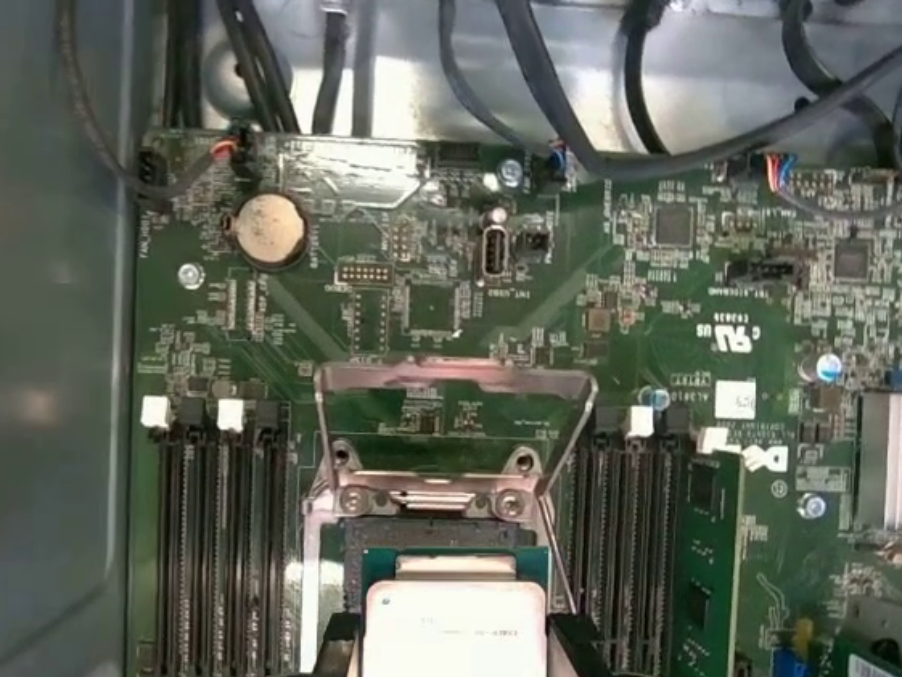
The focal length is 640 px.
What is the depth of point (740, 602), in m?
0.20
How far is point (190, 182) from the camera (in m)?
0.17
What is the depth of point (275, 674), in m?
0.19
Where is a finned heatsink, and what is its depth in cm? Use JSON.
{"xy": [896, 451], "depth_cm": 19.4}
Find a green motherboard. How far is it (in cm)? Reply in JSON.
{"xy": [721, 309], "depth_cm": 20.0}
